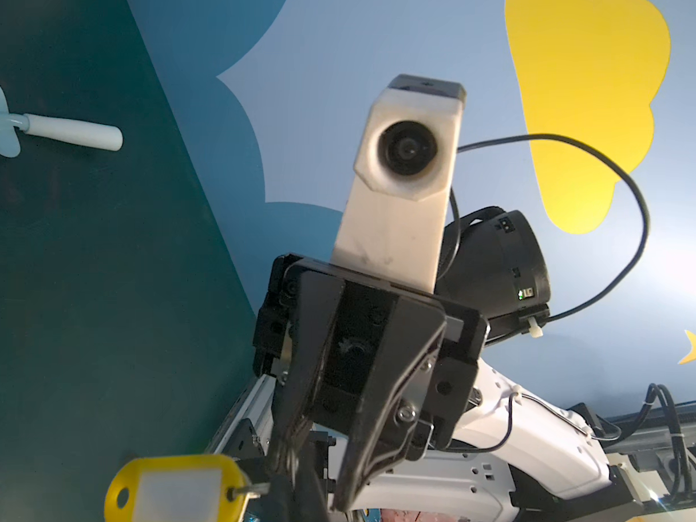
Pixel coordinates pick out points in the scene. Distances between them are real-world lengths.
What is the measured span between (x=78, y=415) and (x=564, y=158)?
0.682m

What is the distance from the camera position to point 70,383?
0.990 ft

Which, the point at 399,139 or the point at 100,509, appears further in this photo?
the point at 100,509

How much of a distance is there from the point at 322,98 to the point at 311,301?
534mm

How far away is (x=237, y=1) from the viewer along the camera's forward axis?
1.943 feet

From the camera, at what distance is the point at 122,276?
0.392 metres

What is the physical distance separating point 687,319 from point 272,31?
75.5cm

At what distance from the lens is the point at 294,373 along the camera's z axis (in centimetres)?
13.8

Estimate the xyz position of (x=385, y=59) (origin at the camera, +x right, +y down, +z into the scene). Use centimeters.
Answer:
(5.0, -28.2, 60.1)

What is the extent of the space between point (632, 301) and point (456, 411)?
63.5cm

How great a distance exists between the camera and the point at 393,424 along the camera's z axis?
14.4 cm

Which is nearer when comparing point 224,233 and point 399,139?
point 399,139

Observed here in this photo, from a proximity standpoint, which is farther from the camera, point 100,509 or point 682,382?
point 682,382

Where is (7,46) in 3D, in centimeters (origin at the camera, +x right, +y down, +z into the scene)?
(-33.1, -19.5, 33.0)

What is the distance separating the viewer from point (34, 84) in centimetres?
34.7

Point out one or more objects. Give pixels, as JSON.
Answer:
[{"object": "yellow tag", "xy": [176, 507]}]

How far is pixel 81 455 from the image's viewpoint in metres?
0.295

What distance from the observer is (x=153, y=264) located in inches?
17.57
